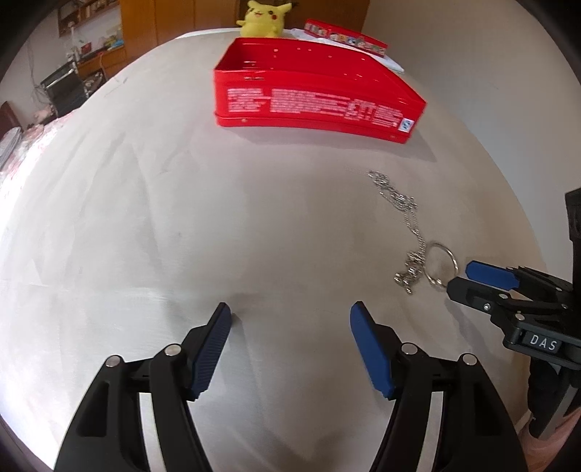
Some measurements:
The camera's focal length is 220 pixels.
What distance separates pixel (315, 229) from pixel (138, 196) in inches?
roughly 6.0 inches
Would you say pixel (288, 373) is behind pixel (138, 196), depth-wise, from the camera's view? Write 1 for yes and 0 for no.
0
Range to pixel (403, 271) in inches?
roughly 6.2 inches
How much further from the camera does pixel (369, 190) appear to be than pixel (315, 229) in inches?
roughly 1.1 inches
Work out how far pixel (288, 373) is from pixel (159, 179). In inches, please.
roughly 7.3 inches
